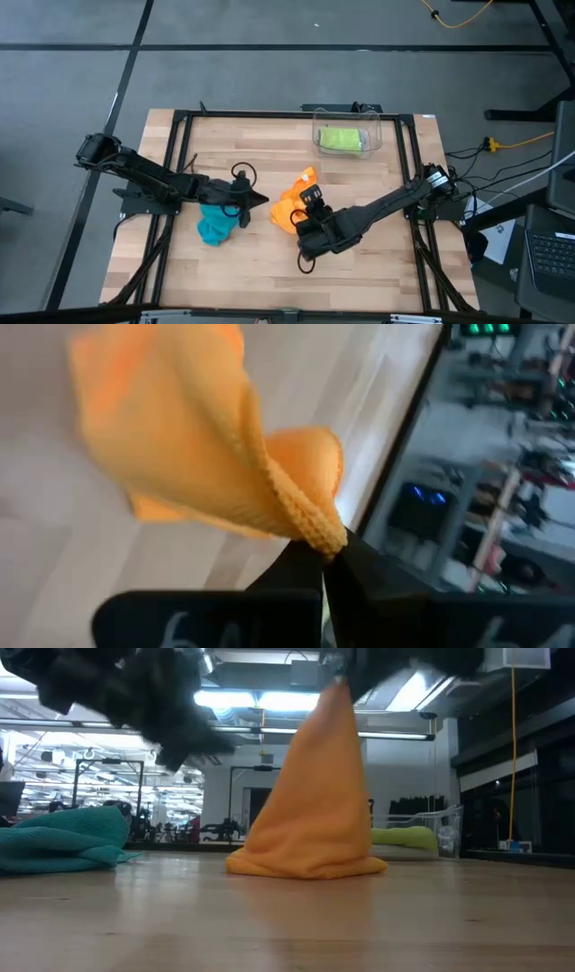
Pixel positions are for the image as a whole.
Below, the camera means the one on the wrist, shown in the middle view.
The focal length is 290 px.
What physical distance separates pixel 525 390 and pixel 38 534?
3560 mm

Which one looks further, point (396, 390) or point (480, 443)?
point (480, 443)

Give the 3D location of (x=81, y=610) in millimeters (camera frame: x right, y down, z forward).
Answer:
(-165, 99, 231)

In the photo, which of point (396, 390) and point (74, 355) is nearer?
point (74, 355)

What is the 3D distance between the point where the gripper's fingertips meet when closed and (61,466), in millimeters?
188

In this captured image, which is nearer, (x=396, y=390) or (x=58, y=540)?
(x=58, y=540)

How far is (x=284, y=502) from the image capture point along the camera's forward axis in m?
0.081

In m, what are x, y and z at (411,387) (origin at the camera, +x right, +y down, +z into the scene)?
(0.247, -0.196, 0.580)

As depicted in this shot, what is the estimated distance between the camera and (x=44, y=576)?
20.6cm

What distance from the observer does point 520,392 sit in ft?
8.897

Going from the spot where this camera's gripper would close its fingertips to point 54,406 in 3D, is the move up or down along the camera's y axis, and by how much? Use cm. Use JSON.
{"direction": "up", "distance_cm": 6.9}

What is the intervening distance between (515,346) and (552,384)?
47.8 cm

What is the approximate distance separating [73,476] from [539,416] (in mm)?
3710

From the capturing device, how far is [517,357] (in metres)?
2.671

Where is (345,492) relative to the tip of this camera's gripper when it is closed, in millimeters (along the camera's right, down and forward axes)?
(87, -9, 390)

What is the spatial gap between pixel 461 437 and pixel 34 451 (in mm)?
3662

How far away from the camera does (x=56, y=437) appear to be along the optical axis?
7.44 inches

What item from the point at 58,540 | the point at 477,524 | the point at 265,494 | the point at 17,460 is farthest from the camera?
the point at 477,524

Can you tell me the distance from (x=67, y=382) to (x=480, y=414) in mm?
3793

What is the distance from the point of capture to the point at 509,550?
269.6 cm

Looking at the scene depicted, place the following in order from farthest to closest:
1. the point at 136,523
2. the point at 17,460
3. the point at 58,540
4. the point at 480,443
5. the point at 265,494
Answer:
the point at 480,443 > the point at 136,523 > the point at 58,540 > the point at 17,460 > the point at 265,494

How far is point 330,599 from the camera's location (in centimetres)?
8.1

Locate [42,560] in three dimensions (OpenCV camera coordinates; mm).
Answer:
(-172, 52, 202)

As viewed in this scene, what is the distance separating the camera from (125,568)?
9.80 inches

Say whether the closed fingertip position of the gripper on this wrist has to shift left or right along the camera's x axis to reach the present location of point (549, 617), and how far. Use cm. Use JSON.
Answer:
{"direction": "right", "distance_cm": 2.2}

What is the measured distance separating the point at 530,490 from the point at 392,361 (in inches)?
129.34

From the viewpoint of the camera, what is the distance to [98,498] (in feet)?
0.715
